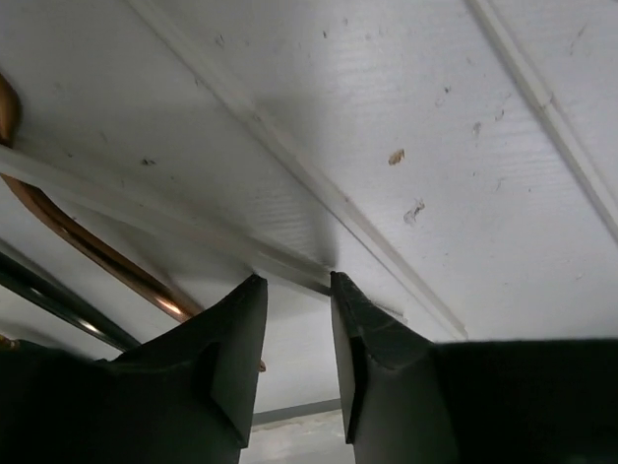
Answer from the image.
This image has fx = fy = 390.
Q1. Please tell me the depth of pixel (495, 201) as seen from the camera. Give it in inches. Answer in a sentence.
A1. The camera is separated from pixel (495, 201) by 5.4 inches.

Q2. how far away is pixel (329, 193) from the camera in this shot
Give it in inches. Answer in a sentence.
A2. Pixel (329, 193) appears at a camera distance of 4.8 inches.

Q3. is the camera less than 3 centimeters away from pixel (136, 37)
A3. no

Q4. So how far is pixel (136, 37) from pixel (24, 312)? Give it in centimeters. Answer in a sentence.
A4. A string stretched from pixel (136, 37) to pixel (24, 312) would measure 11.4 centimeters.

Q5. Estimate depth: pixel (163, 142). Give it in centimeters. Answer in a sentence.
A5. Pixel (163, 142) is at a depth of 9.8 centimeters.

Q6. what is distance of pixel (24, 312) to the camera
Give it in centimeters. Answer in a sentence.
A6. Pixel (24, 312) sits 13.8 centimeters from the camera.

